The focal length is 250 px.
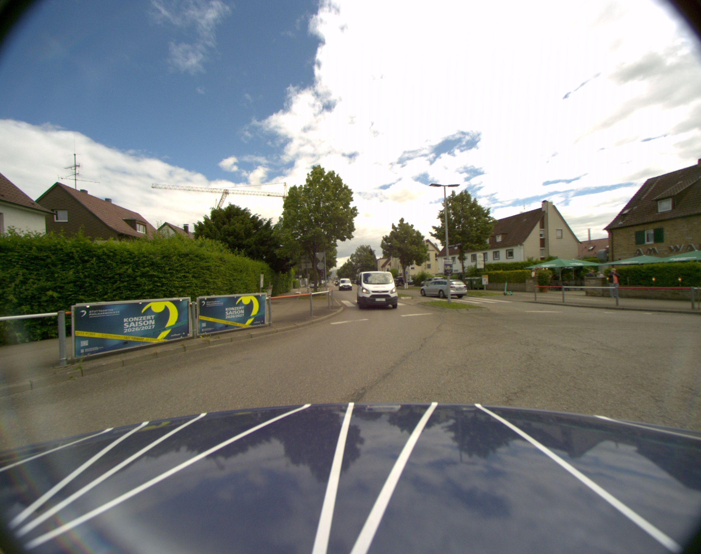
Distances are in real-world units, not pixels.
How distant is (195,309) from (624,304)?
63.2 ft

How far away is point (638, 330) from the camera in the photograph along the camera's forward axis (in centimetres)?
722

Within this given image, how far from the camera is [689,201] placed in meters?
22.5

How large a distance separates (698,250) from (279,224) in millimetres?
35755

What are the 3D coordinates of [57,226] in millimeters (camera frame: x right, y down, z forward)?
(-24935, -4549, 20847)

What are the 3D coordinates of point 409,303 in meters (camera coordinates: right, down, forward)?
(3.73, 1.56, 16.00)

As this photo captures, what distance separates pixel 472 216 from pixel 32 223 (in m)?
32.7

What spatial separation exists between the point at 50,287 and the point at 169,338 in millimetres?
3709

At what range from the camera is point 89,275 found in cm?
670

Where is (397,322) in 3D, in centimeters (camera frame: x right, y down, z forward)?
(166, 158, 905)

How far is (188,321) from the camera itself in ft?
19.3

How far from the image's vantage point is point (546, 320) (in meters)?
9.32

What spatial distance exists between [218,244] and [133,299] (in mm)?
10153

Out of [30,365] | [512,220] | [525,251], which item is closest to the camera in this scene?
[30,365]

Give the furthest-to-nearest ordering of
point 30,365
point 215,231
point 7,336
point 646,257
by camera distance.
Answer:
1. point 646,257
2. point 215,231
3. point 7,336
4. point 30,365

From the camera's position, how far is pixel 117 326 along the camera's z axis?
4.76 meters

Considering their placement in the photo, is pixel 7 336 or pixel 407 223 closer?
pixel 7 336

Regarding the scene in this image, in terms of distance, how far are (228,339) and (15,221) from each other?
18.5 metres

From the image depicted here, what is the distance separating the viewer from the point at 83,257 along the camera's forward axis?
6689mm

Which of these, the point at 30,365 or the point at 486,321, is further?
the point at 486,321

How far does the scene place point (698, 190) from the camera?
22.6m

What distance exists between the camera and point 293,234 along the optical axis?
1888cm

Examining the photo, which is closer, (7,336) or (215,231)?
(7,336)
